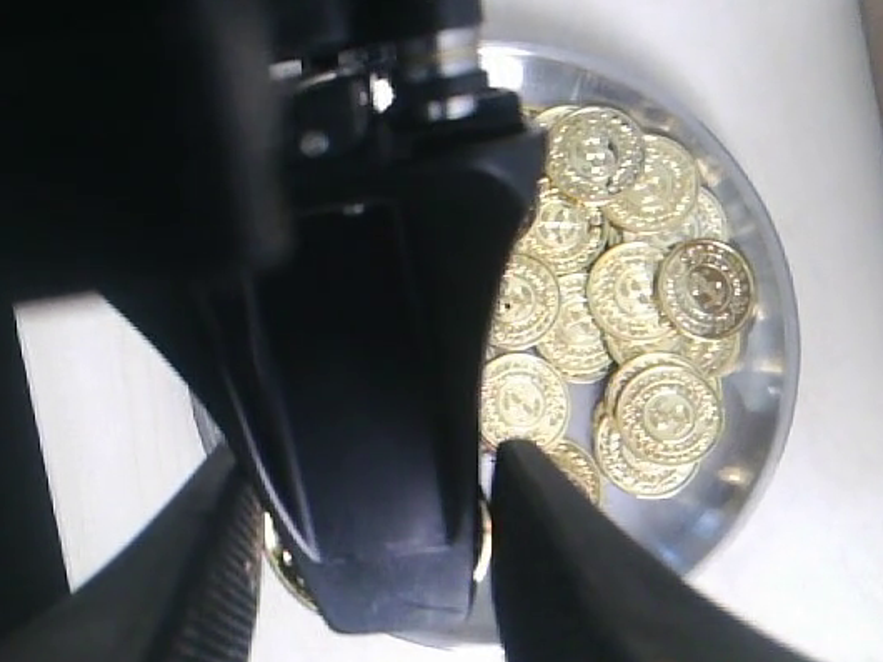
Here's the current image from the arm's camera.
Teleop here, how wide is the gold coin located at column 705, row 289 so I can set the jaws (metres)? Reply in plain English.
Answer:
Close to 0.032 m.
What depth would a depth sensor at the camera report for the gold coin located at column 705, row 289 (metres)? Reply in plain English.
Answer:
Approximately 0.275 m.
